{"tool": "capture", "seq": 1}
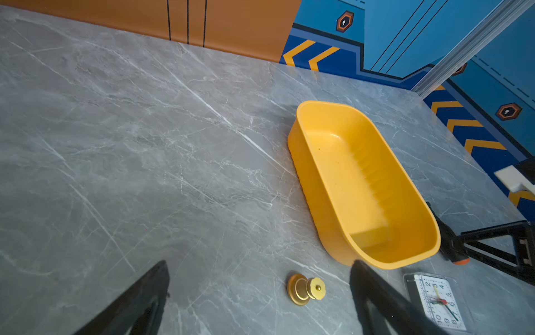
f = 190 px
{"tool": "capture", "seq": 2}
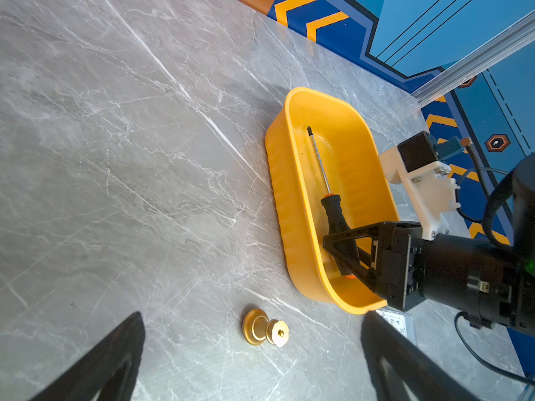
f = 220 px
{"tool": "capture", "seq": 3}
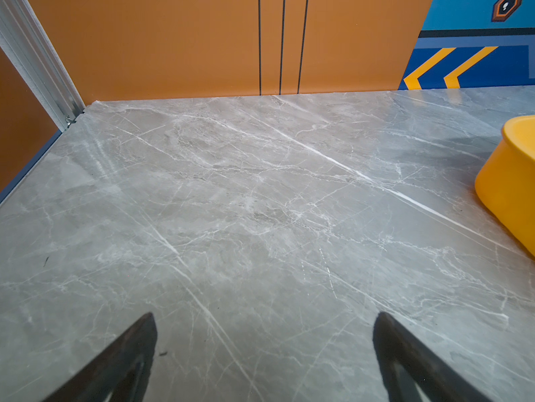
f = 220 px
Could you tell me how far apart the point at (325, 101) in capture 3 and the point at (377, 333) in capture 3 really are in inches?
The direct distance between the point at (325, 101) in capture 3 and the point at (377, 333) in capture 3 works out to 14.1 in.
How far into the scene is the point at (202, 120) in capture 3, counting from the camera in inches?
The point at (202, 120) in capture 3 lies at roughly 13.4 in from the camera.
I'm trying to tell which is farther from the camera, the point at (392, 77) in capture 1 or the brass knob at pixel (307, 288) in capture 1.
Seen from the camera, of the point at (392, 77) in capture 1 and the brass knob at pixel (307, 288) in capture 1 the further one is the point at (392, 77) in capture 1.
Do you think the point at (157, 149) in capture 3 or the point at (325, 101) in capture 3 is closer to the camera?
Comparing the point at (157, 149) in capture 3 and the point at (325, 101) in capture 3, the smaller distance from the camera belongs to the point at (157, 149) in capture 3.
